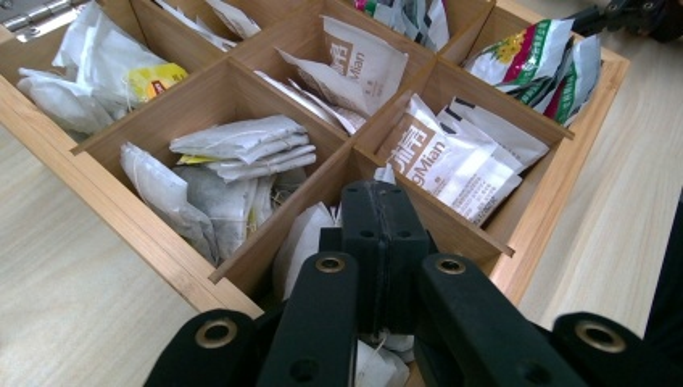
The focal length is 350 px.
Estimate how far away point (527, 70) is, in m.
0.176
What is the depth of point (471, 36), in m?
0.201
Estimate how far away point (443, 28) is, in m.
0.206
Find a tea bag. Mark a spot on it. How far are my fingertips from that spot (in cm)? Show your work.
Where the fingertips would meet: at (373, 213), depth ~ 11.2 cm
Tea bag: at (160, 186), depth ~ 12.0 cm
Ahead = object depth - fingertip depth = 12.0 - 11.2 = 0.8 cm
Right of the fingertips ~ -7.3 cm
Down from the fingertips ~ -0.9 cm
Total distance = sqrt(ahead**2 + right**2 + down**2) = sqrt(0.8**2 + (-7.3)**2 + (-0.9)**2) = 7.4 cm
